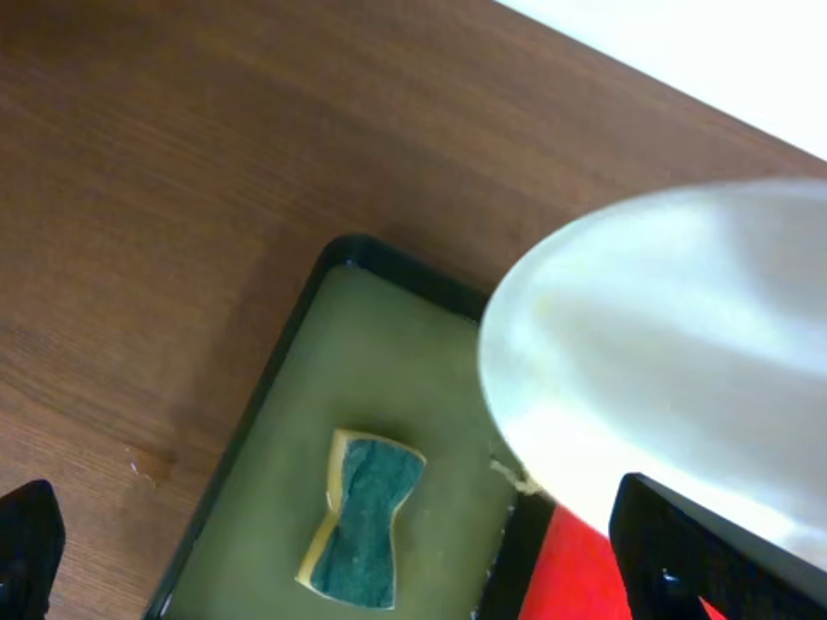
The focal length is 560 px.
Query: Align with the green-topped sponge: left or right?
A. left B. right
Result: B
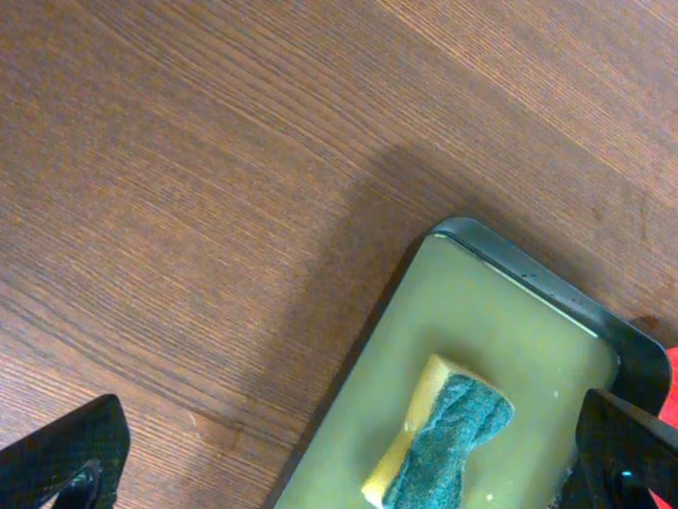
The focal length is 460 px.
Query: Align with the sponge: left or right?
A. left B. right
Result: B
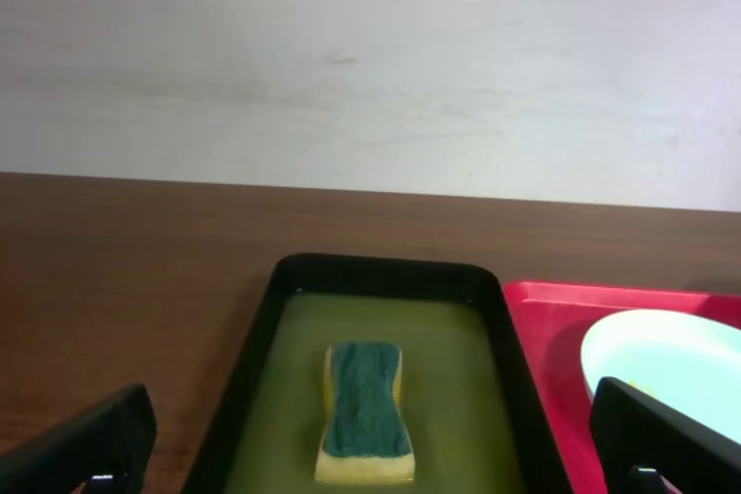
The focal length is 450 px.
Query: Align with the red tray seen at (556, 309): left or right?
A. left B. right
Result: B
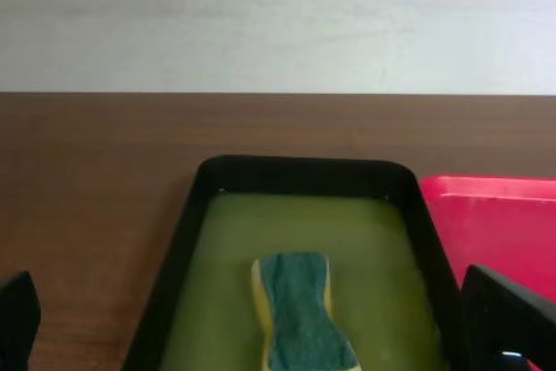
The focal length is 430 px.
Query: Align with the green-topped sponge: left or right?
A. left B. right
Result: B
